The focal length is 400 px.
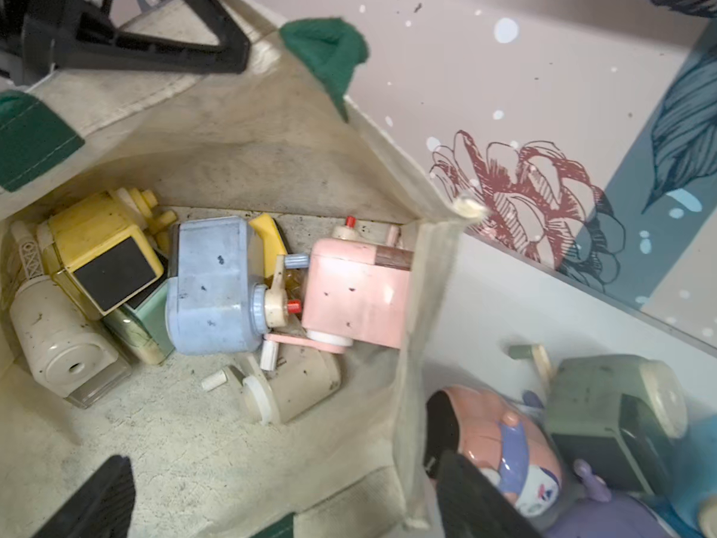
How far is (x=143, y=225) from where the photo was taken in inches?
10.97

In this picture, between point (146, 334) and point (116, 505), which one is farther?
point (146, 334)

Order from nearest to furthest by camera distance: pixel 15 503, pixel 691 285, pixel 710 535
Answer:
pixel 15 503, pixel 710 535, pixel 691 285

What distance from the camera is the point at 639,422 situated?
1.002 feet

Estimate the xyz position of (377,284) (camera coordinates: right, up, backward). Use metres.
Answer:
(0.011, -0.009, -0.281)

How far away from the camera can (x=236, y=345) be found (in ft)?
0.885

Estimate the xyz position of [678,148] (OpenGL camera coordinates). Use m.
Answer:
(0.295, 0.108, -0.433)

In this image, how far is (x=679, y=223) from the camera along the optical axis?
463mm

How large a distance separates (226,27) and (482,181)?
1.408 ft

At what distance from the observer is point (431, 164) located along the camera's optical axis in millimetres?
563

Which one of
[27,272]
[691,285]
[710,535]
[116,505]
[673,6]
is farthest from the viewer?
[691,285]

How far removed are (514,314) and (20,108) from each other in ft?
1.442

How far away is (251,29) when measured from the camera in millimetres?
174

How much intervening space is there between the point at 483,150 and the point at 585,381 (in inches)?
11.02

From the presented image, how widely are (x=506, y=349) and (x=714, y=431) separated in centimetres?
14.1

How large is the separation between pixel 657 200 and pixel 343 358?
0.358m

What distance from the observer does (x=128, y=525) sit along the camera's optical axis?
8.9cm

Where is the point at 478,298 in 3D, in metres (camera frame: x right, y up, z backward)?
(0.122, -0.027, -0.457)

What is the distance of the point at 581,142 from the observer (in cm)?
46.9

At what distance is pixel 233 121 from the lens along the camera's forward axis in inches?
9.17

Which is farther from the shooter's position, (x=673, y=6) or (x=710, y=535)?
(x=673, y=6)

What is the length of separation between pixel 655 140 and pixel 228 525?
487 mm

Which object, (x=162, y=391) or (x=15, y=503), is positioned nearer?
(x=15, y=503)
